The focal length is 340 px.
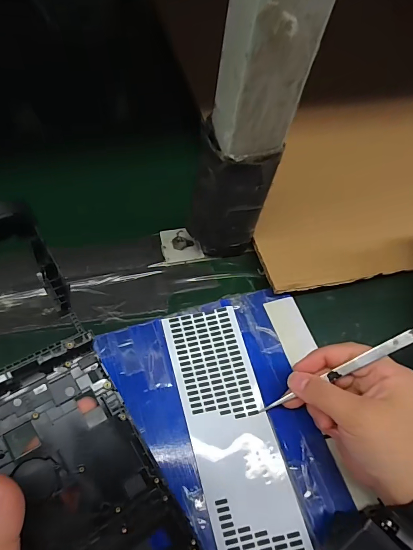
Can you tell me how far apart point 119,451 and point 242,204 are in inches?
8.30

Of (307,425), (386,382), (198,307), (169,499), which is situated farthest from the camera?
(198,307)

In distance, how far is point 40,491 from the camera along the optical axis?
0.145 meters

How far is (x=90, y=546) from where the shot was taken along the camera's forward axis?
5.57 inches

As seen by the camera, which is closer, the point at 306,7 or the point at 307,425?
the point at 306,7

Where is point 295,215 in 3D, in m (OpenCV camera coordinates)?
(0.115, -0.073, 0.504)

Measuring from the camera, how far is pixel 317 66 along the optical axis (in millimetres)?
626

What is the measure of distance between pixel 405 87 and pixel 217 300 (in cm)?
43.7

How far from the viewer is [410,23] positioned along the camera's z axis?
1.978 feet

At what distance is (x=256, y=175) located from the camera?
0.275 metres

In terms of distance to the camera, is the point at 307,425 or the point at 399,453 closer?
the point at 399,453

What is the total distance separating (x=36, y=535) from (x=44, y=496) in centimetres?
1.7

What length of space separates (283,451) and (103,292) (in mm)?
210

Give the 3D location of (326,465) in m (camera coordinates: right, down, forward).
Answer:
(0.092, 0.148, 0.257)

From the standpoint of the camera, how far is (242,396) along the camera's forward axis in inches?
10.78

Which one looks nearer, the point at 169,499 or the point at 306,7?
the point at 169,499

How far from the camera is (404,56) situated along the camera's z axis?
57.8 centimetres

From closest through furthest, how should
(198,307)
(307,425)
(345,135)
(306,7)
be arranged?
1. (306,7)
2. (307,425)
3. (198,307)
4. (345,135)

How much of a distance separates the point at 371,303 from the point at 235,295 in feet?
0.420

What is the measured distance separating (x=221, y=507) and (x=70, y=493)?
0.125m

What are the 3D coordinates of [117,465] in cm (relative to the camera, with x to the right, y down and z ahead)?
(-4.8, 10.2, 16.4)

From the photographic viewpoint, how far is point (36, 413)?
160mm

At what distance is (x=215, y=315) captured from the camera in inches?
12.13
